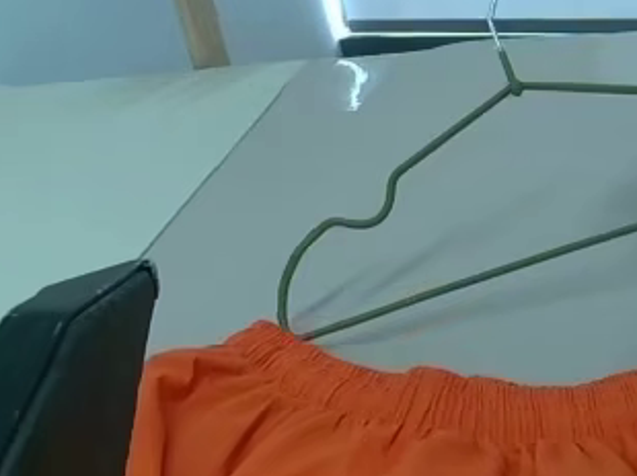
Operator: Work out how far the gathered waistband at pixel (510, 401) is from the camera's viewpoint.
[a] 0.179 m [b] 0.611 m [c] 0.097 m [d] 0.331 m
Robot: [d]
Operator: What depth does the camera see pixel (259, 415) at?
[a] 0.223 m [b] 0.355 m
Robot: [b]
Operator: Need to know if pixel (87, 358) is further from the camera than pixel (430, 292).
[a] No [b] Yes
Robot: [a]
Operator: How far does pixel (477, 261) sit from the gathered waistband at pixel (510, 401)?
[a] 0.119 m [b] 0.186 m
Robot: [a]
